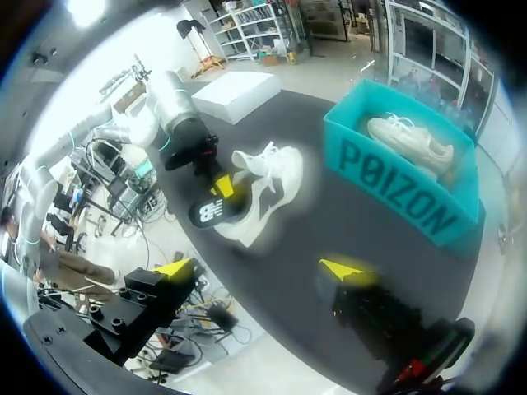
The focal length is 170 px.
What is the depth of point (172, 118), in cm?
30.6
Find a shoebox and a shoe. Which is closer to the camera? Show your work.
Shoebox: pixel (403, 184), depth ~ 25.2 cm
Shoe: pixel (278, 168), depth ~ 39.3 cm
Comparison: 25.2 < 39.3
Closer to the camera: shoebox
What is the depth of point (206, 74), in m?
3.72
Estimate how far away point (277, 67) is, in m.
2.67
